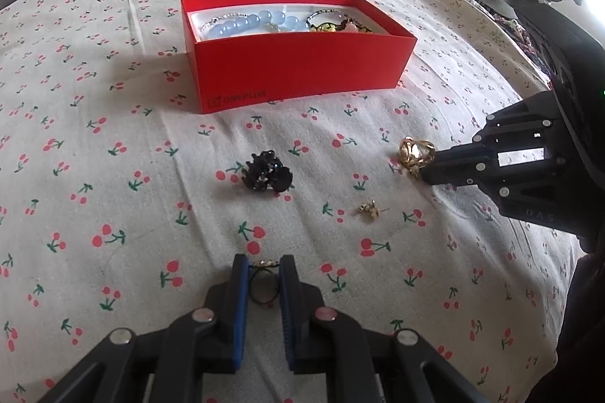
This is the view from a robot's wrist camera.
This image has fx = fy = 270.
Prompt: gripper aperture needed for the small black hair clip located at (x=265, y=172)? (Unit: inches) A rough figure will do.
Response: Probably around 1 inch.

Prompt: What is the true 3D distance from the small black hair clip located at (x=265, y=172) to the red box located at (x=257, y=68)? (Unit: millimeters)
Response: About 72 millimeters, straight-line.

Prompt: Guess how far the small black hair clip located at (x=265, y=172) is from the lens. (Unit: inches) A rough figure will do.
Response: 6 inches from the camera.

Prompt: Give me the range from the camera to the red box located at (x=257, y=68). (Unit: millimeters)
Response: About 159 millimeters from the camera.

